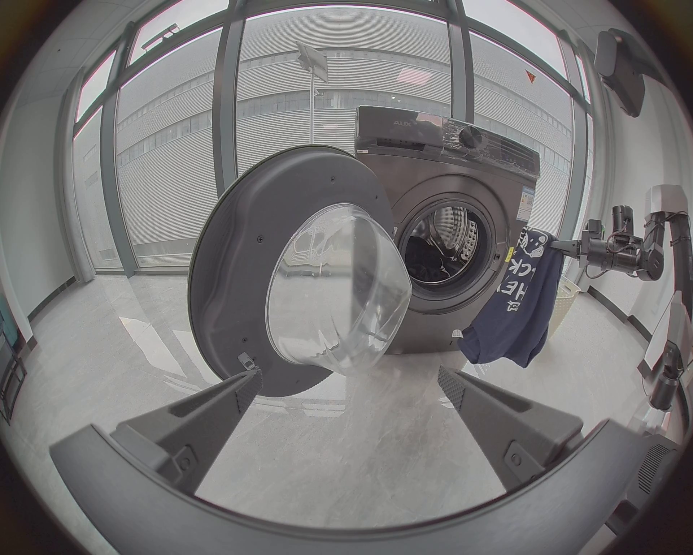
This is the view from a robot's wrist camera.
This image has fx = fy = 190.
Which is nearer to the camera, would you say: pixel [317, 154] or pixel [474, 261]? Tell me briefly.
It's pixel [317, 154].
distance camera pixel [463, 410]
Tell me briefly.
About 6.8 cm.
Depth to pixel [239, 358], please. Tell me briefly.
The depth is 20.4 cm.
